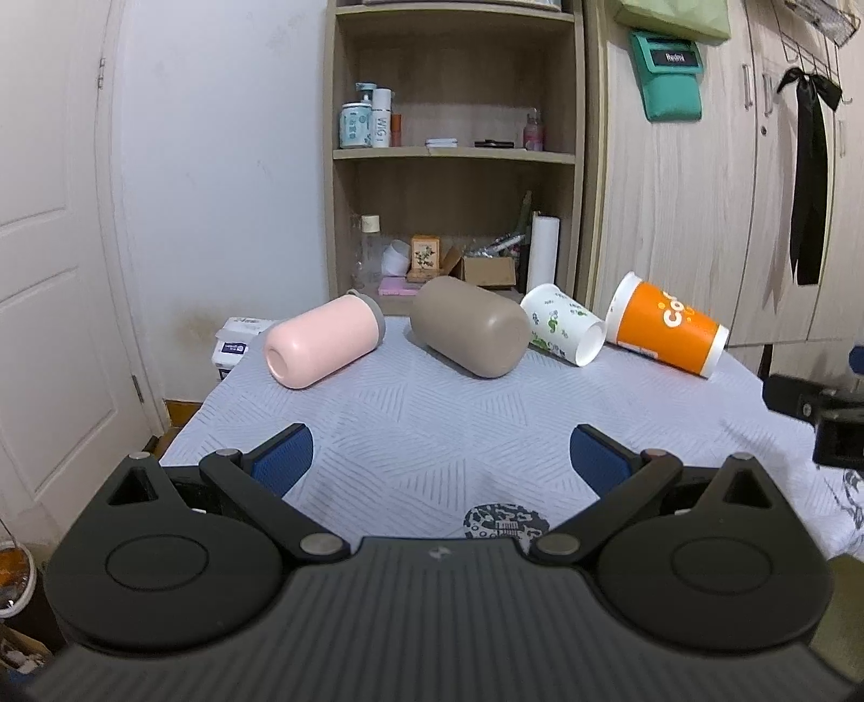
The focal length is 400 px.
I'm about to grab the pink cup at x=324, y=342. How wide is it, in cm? 6.2 cm.
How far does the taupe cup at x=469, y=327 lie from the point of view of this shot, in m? 0.353 m.
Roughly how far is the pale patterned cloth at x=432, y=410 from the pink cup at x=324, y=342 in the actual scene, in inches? 4.4 in.
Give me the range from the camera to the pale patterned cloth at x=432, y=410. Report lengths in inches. 12.9 in.
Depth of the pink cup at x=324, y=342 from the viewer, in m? 0.348 m.
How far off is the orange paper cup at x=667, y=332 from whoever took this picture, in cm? 37.7 cm.
